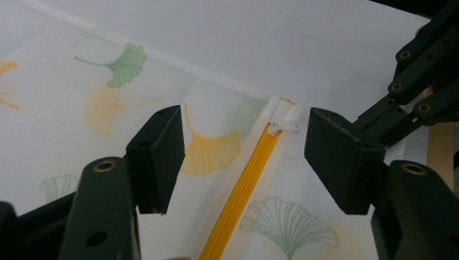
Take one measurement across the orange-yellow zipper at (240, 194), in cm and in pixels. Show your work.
Actual size ~ 1.1 cm
Edges: (232, 190), (248, 198)
Size in the image = sqrt((248 - 232)**2 + (198 - 190)**2) = 18 px
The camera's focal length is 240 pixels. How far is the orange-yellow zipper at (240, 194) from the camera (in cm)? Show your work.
Distance = focal length * actual size / size in the image = 240 * 1.1 / 18 = 14.7 cm
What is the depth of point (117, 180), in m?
0.07
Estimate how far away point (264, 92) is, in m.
0.20
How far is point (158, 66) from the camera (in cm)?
20.9
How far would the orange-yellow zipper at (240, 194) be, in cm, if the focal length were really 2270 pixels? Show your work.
Distance = focal length * actual size / size in the image = 2270 * 1.1 / 18 = 138.7 cm
